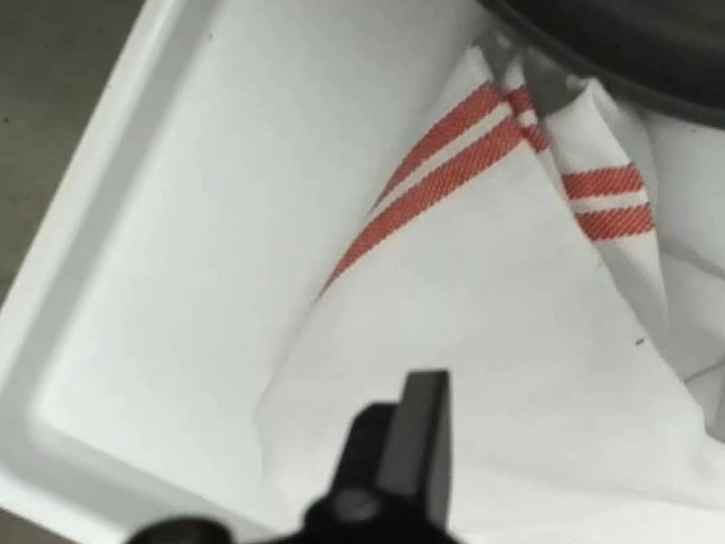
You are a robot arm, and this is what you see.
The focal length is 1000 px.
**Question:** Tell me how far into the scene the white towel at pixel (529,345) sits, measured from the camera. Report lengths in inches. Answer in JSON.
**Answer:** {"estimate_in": 12.5}

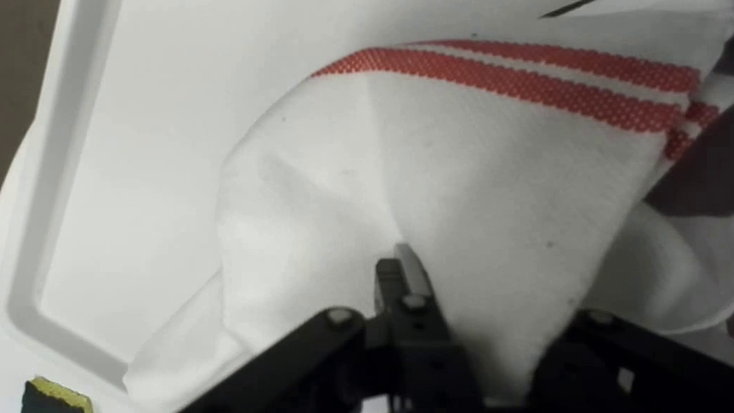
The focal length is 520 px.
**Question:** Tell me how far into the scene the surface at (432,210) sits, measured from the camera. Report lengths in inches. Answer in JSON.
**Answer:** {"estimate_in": 5.7}

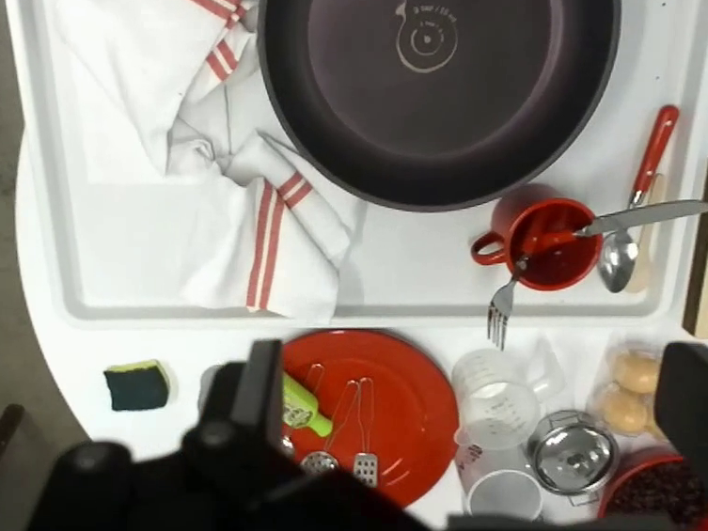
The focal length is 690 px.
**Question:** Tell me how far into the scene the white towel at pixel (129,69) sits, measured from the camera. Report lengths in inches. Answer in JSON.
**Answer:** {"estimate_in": 23.8}

